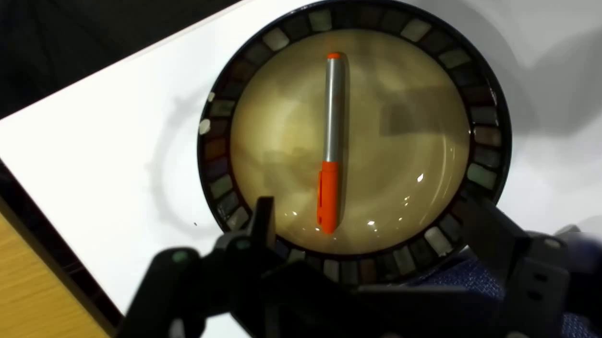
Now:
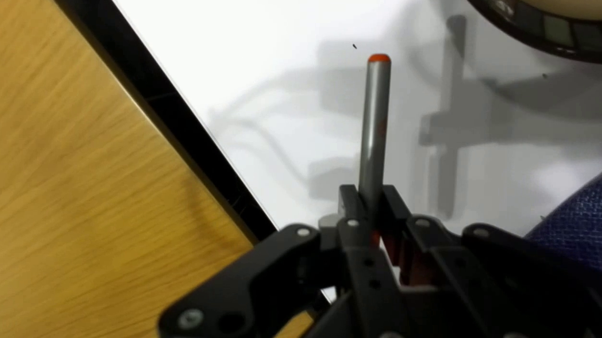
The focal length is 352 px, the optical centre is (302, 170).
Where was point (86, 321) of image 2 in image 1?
out of view
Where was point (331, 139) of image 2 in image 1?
hidden
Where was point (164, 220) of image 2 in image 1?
[39, 322]
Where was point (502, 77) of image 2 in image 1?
hidden
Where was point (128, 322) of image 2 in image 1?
out of view
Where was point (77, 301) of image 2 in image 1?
out of view
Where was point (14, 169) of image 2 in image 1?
out of view
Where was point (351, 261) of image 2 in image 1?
on the gripper
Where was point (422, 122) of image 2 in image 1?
hidden
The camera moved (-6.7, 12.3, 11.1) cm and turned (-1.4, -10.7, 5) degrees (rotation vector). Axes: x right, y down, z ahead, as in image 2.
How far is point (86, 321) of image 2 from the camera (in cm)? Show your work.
Match in image 1: out of view, so can't triangulate
Depth ≈ 36.6 cm
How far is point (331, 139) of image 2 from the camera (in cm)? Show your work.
Match in image 1: hidden, so can't triangulate
Depth ≈ 25.5 cm
